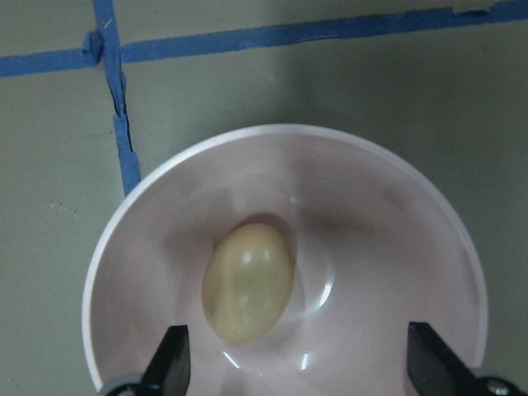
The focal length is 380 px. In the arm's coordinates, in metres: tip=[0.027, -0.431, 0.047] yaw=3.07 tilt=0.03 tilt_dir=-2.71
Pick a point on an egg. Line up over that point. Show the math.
Egg: pixel (248, 276)
Spot straight below the gripper: (287, 298)
Offset right in the picture ≈ -0.019 m
Offset up in the picture ≈ 0.020 m
Picture right, in the arm's axes = (cos(yaw), sin(yaw)) = (cos(3.07), sin(3.07)) = (-0.997, 0.072)
Picture up, in the arm's axes = (-sin(yaw), cos(yaw)) = (-0.072, -0.997)
Move = offset right · picture right + offset up · picture up = -0.019 · (-0.997, 0.072) + 0.020 · (-0.072, -0.997) = (0.018, -0.021) m
New position = tip + move = (0.027, -0.431) + (0.018, -0.021) = (0.045, -0.452) m
Distance to move = √(0.018² + (-0.021)²) = 0.028 m
Lined up already (within 0.02 m)? 0.028 ≥ 0.02, so no
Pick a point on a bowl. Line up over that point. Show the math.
Bowl: pixel (384, 251)
Spot straight below the gripper: (287, 298)
Offset right in the picture ≈ 0.046 m
Offset up in the picture ≈ 0.029 m
Picture right, in the arm's axes = (cos(yaw), sin(yaw)) = (cos(3.07), sin(3.07)) = (-0.997, 0.072)
Picture up, in the arm's axes = (-sin(yaw), cos(yaw)) = (-0.072, -0.997)
Move = offset right · picture right + offset up · picture up = 0.046 · (-0.997, 0.072) + 0.029 · (-0.072, -0.997) = (-0.048, -0.026) m
New position = tip + move = (0.027, -0.431) + (-0.048, -0.026) = (-0.021, -0.457) m
Distance to move = √((-0.048)² + (-0.026)²) = 0.055 m
Lined up already (within 0.02 m)? 0.055 ≥ 0.02, so no
